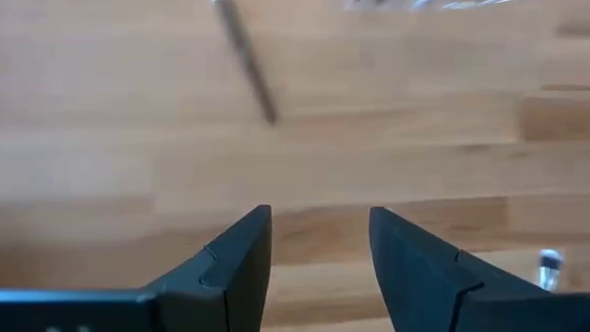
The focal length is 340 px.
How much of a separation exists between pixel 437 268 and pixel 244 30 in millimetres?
234

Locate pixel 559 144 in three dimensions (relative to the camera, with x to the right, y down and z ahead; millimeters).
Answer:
(224, -18, 280)

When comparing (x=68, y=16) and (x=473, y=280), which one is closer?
(x=473, y=280)

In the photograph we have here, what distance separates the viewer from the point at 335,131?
25.8 cm

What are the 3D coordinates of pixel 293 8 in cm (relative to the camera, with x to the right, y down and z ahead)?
(-0.1, -12.2, 25.9)

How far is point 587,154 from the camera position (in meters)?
0.283

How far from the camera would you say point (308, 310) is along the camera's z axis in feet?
0.820

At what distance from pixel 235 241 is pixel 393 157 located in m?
0.208

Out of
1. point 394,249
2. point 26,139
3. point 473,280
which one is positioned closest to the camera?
point 473,280

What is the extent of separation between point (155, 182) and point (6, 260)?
0.111 meters

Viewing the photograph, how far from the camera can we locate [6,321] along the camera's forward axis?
0.114 feet

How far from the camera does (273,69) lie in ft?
0.837

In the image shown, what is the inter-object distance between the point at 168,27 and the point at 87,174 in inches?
4.79

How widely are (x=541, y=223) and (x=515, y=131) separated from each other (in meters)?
0.080

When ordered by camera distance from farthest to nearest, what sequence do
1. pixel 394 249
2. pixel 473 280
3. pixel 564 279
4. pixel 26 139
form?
pixel 564 279, pixel 26 139, pixel 394 249, pixel 473 280

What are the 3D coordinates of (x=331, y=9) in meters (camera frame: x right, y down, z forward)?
(0.028, -0.123, 0.262)

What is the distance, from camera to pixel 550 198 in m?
0.277

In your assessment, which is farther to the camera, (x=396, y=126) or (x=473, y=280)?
(x=396, y=126)

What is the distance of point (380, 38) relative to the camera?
0.266 metres

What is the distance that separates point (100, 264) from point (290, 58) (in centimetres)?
20.3

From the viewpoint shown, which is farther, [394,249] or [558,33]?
[558,33]

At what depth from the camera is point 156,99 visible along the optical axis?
24.4 cm

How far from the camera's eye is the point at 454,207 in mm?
267
